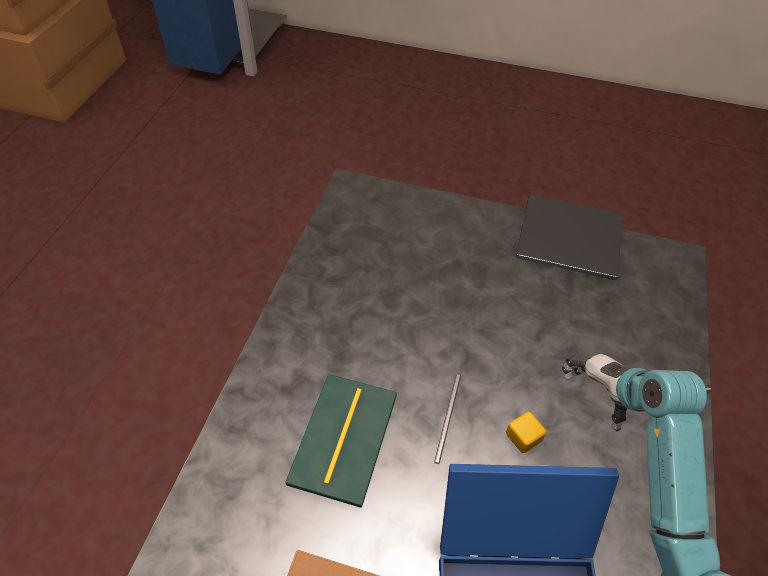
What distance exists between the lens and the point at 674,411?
2.852ft

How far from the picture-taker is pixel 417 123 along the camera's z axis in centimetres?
327.9

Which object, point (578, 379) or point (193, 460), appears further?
point (578, 379)

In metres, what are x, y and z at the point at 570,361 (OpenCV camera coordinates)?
(0.328, 0.129, 1.105)

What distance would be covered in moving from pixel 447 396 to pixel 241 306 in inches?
53.00

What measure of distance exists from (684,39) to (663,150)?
0.62 m

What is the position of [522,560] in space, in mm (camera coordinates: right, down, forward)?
(253, 498, 1147)

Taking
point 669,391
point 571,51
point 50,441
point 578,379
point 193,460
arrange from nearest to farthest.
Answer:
point 669,391 < point 193,460 < point 578,379 < point 50,441 < point 571,51

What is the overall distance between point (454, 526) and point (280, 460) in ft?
1.28

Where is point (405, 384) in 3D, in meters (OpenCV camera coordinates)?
(0.048, 0.216, 1.407)

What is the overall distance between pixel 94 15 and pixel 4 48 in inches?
19.77

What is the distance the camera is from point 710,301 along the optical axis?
8.499 ft

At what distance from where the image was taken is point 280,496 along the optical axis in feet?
4.08

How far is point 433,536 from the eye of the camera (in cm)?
120.3

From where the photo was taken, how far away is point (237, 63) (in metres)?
3.50

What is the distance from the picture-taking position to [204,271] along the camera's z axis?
8.625 feet

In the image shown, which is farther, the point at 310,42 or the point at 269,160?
the point at 310,42

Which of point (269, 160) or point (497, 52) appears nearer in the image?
point (269, 160)

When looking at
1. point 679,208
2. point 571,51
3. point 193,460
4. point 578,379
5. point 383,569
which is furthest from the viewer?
point 571,51

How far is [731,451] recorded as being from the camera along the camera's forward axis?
2182 millimetres

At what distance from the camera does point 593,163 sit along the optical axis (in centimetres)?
311.2

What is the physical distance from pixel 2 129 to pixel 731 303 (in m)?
3.52

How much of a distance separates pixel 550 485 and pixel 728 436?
1.51 metres
